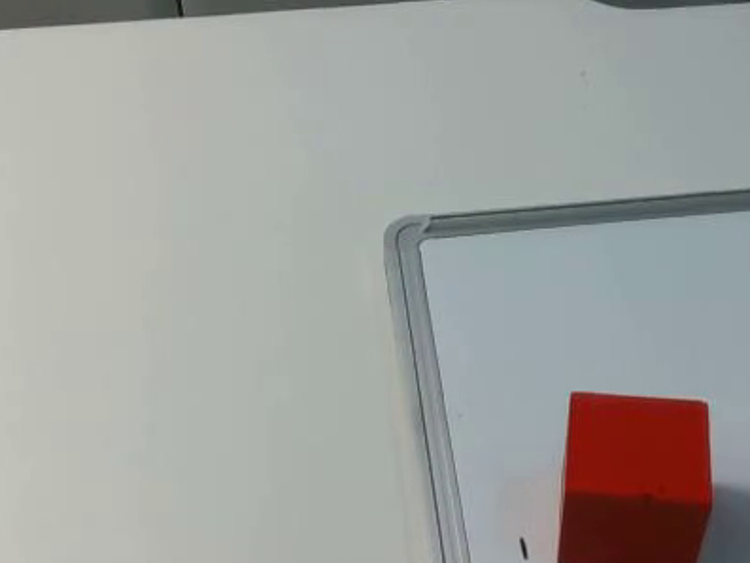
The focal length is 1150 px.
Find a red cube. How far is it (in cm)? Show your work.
Position in the image: (635, 475)
Edges: (563, 481), (710, 491)
Apparent size = sqrt((710 - 563)**2 + (491 - 481)**2) = 147 px
Real size ~ 5.0 cm
Depth = focal length * real size / apparent size = 1150 * 5.0 / 147 = 39.1 cm
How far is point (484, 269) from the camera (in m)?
0.569
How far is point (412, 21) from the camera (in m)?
0.734
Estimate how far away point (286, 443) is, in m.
0.506
